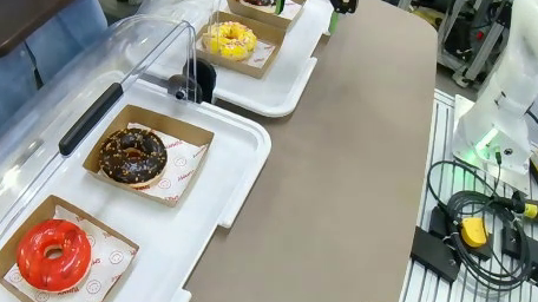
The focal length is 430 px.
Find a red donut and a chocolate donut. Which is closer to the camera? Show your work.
Red donut: pixel (54, 255), depth: about 49.1 cm
Chocolate donut: pixel (132, 155), depth: about 57.3 cm
Comparison: 49.1 < 57.3
Answer: red donut
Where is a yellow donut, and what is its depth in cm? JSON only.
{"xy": [233, 40], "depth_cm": 72.0}
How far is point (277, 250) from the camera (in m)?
0.546
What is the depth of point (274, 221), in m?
0.569
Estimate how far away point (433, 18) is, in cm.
217.9
